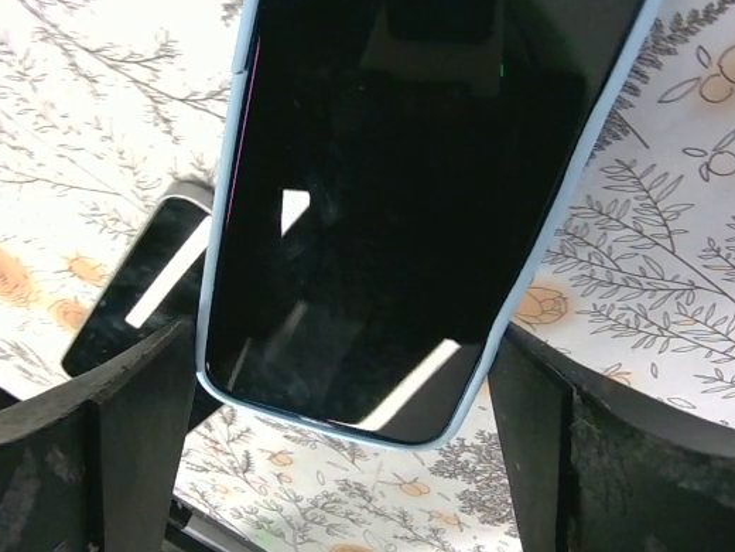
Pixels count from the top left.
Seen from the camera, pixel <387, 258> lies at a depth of 124 millimeters.
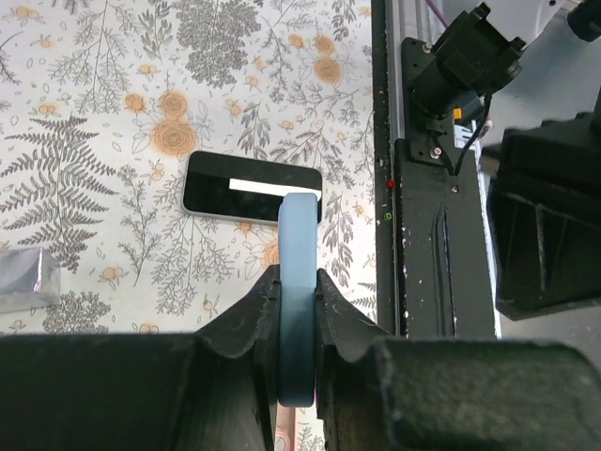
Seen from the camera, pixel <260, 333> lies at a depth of 82 millimeters.
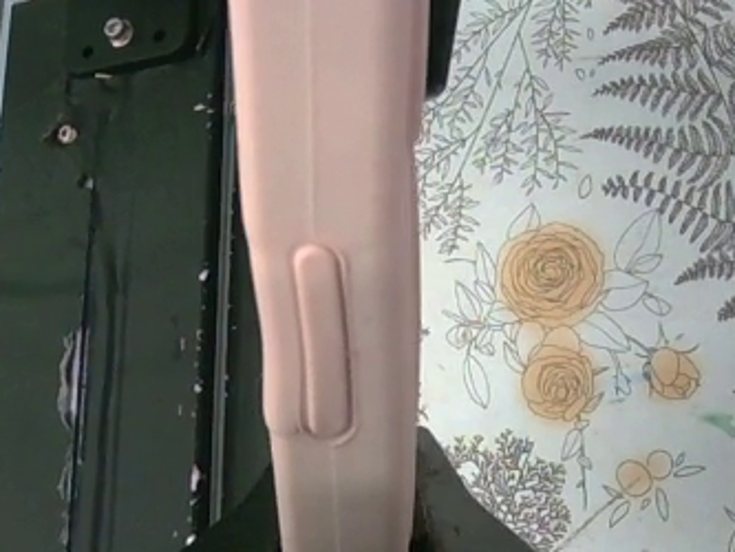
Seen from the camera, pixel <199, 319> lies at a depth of 373 millimeters.
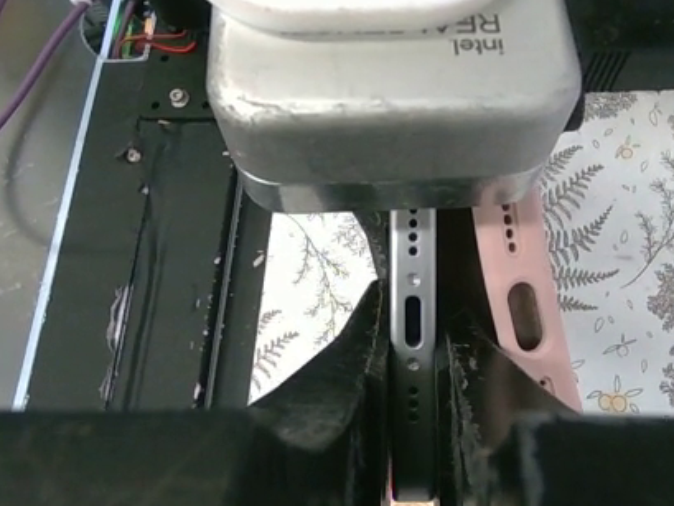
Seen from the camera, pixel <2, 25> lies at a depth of 561 millimeters.
